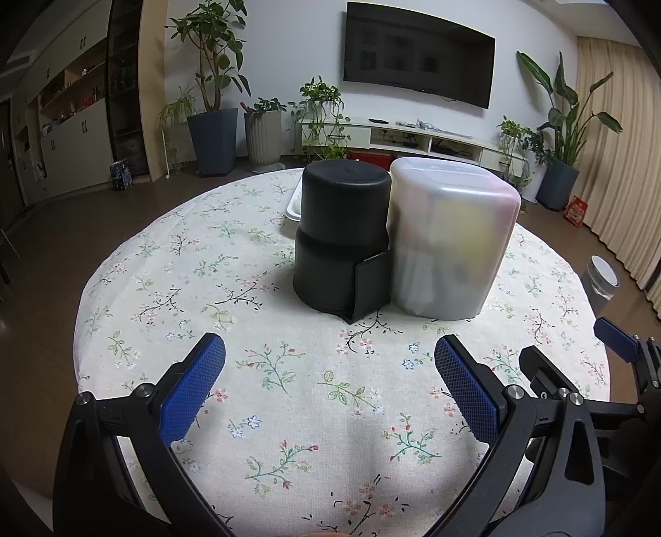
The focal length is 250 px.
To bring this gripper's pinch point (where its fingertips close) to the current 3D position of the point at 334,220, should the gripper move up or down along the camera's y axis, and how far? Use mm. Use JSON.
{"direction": "up", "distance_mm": 65}

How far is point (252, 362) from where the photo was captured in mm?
175

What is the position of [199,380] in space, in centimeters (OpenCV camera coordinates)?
(-4.6, 4.1, 7.5)

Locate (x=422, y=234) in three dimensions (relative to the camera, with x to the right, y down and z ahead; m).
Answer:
(0.067, -0.021, 0.174)

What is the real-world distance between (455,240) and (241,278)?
0.653ft

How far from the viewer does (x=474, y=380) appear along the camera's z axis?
0.225 feet

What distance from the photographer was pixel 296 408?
5.88 inches

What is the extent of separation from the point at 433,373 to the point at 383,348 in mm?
46

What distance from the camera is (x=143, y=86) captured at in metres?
1.325

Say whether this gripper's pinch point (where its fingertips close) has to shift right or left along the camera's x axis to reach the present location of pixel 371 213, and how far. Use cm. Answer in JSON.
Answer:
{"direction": "right", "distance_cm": 3.0}

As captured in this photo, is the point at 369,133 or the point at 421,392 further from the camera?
the point at 369,133

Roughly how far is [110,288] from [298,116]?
1.840 meters

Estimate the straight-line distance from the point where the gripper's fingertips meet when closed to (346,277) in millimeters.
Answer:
70

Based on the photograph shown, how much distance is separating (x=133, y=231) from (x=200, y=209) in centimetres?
128.8

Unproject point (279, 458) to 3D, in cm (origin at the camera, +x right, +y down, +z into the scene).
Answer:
(-3.0, 11.8, 12.0)

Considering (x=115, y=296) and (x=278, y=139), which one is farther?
(x=278, y=139)

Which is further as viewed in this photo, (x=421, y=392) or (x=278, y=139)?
(x=278, y=139)

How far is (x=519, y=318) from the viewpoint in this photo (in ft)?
0.696

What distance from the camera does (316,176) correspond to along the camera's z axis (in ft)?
0.555

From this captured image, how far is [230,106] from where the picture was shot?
1.685 meters

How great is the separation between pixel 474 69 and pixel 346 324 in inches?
96.77

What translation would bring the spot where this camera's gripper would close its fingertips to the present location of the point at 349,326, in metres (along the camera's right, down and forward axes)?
(0.018, 0.017, 0.077)

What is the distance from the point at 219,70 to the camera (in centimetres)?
143.5

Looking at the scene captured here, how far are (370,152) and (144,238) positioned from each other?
190.7cm

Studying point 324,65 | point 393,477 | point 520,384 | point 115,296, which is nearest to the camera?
point 393,477

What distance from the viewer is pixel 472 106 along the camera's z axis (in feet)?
5.528

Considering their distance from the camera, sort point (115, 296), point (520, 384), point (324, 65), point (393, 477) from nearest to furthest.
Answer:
1. point (393, 477)
2. point (520, 384)
3. point (115, 296)
4. point (324, 65)
